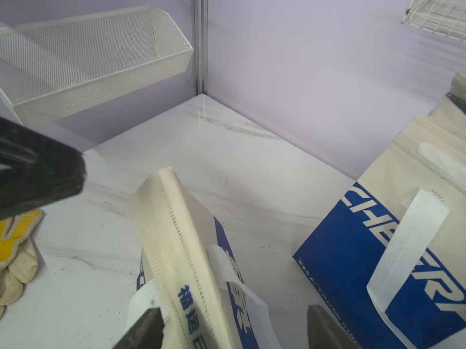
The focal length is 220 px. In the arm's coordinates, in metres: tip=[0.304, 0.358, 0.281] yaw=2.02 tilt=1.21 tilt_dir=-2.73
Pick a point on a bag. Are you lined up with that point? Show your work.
Bag: at (438, 290)
Going straight down, the gripper lands at: (234, 318)
Gap right in the image ≈ 0.196 m
Gap up in the image ≈ 0.050 m
Image right, in the arm's axes = (cos(yaw), sin(yaw)) = (cos(2.02), sin(2.02)) = (-0.434, 0.901)
Image up, in the arm's axes = (-sin(yaw), cos(yaw)) = (-0.901, -0.434)
Move = gap right · image right + gap up · image up = 0.196 · (-0.434, 0.901) + 0.050 · (-0.901, -0.434) = (-0.130, 0.155) m
Target = tip + move = (0.304, 0.358) + (-0.130, 0.155) = (0.174, 0.513) m
Distance to move = √((-0.130)² + 0.155²) = 0.202 m
Lined up (within 0.02 m)? 0.202 ≥ 0.02, so no
